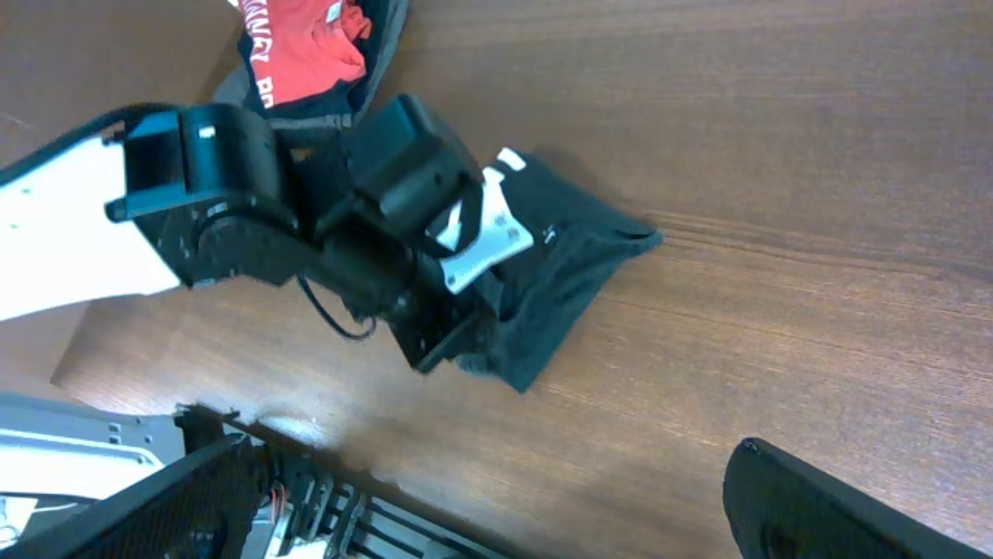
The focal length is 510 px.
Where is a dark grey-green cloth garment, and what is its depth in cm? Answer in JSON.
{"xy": [539, 289], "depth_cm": 49.4}
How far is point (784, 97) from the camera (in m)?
0.514
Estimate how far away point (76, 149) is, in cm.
23.2
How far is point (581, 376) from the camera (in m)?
0.493
